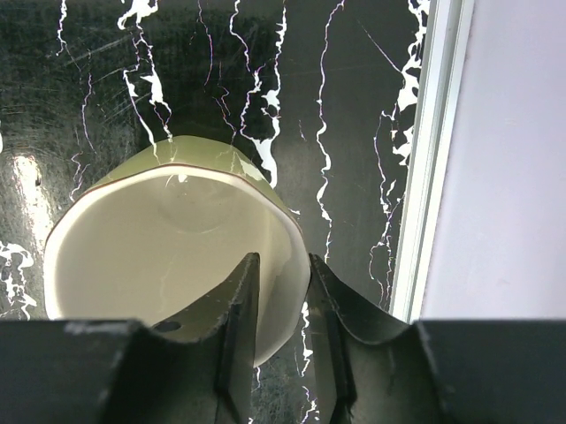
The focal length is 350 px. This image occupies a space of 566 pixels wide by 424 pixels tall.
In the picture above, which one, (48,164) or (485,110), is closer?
(48,164)

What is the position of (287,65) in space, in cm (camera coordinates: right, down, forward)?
(0.1, -8.7, 20.0)

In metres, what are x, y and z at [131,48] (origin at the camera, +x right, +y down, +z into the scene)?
(-0.082, -0.089, 0.182)

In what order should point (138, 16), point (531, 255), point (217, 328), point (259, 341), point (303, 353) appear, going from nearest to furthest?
point (217, 328), point (259, 341), point (138, 16), point (531, 255), point (303, 353)

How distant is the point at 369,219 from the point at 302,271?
0.130m

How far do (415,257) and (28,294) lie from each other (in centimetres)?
27.4

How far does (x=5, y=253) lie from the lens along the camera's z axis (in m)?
0.206

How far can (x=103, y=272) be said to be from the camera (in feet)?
0.459

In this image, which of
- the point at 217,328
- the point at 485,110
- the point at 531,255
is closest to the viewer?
the point at 217,328

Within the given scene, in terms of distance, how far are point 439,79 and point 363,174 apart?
0.259 feet

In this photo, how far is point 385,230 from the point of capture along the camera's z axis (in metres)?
0.252

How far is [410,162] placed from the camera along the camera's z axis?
0.236 m

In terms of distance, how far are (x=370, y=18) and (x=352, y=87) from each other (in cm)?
3.9

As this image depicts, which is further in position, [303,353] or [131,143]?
[303,353]

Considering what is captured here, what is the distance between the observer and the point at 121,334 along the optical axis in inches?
1.34

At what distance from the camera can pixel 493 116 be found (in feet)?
0.778

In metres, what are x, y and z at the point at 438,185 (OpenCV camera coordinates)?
(0.119, -0.024, 0.271)

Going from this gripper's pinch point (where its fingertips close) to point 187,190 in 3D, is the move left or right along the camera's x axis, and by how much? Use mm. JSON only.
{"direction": "left", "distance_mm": 58}

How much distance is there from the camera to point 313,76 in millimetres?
205

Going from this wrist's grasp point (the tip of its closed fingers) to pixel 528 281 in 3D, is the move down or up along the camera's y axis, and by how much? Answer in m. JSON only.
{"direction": "down", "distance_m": 0.023}

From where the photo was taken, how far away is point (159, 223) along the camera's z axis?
0.671 ft

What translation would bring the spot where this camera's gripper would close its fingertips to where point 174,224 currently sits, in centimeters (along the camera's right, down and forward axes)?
(-6.8, -1.4, 6.7)

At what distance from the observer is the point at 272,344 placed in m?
0.131

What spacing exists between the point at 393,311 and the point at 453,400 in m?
0.270

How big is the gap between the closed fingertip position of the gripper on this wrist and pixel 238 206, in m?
0.080

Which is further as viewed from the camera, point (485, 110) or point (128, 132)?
point (485, 110)

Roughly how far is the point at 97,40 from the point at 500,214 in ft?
0.890
